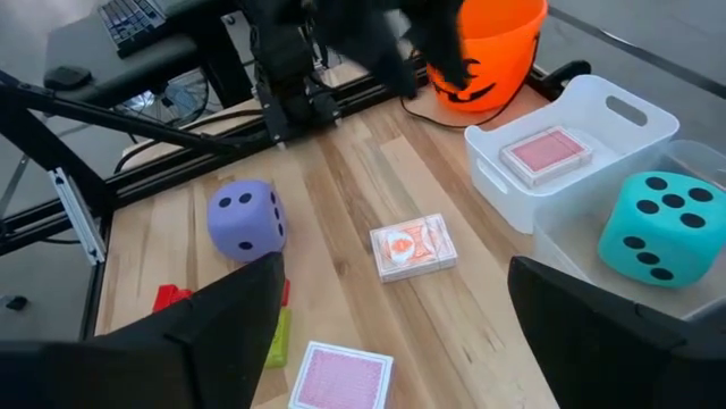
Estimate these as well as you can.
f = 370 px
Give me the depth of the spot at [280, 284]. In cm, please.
The spot at [280, 284] appears at a camera distance of 10.4cm.
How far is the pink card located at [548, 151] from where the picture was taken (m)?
In camera coordinates, the pink card located at [548, 151] has a depth of 0.481m.
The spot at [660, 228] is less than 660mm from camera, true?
yes
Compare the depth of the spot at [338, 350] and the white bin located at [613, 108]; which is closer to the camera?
The spot at [338, 350] and the white bin located at [613, 108] differ in depth, and the closer of them is the spot at [338, 350].
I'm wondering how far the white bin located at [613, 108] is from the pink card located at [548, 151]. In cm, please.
The 3D distance between the pink card located at [548, 151] and the white bin located at [613, 108] comes to 8.9cm.
